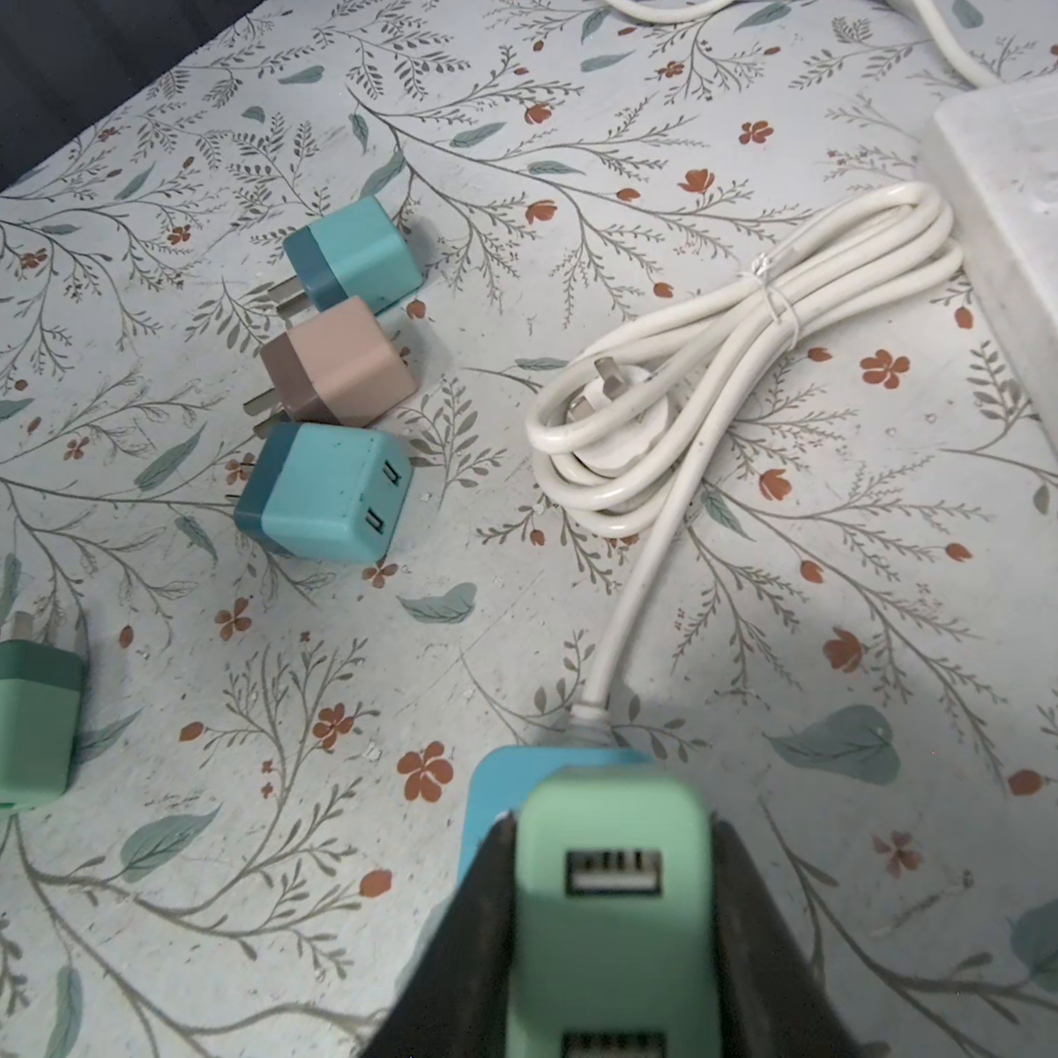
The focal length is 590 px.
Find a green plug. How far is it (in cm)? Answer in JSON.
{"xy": [614, 967], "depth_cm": 7.3}
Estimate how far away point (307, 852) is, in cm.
17.4
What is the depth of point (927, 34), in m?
0.296
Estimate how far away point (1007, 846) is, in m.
0.149
